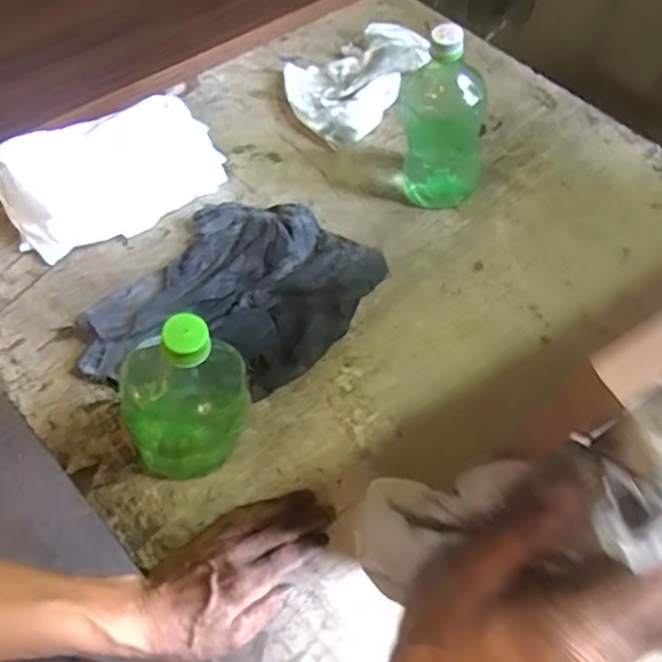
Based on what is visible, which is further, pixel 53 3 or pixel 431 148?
pixel 53 3

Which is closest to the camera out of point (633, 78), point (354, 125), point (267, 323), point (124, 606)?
point (124, 606)

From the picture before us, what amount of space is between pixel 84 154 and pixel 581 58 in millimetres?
1212

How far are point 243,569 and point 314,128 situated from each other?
516 millimetres

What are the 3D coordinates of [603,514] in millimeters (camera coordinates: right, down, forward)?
(86, 58, 195)

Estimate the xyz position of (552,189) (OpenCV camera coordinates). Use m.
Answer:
(0.267, -0.170, 0.741)

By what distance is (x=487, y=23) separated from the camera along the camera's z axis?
1.550 m

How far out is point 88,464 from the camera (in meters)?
0.535

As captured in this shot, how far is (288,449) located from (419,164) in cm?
33.6

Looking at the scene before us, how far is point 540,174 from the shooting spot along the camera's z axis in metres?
0.754

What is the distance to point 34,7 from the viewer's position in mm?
909

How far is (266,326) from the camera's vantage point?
60.4 centimetres

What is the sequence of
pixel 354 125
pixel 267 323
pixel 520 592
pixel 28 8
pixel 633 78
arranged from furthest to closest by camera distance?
pixel 633 78, pixel 28 8, pixel 354 125, pixel 267 323, pixel 520 592

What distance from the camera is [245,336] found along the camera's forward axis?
593 mm

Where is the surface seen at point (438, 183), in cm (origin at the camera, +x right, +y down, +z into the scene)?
(12.0, -16.4, 68.6)

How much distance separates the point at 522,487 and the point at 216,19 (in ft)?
2.612

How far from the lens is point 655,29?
1286 millimetres

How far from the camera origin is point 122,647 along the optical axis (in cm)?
42.1

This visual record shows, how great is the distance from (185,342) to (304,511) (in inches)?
7.92

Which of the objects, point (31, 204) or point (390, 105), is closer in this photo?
point (31, 204)

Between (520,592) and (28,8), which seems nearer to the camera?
(520,592)

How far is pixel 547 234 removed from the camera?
70.0 cm

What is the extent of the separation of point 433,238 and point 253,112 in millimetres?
291
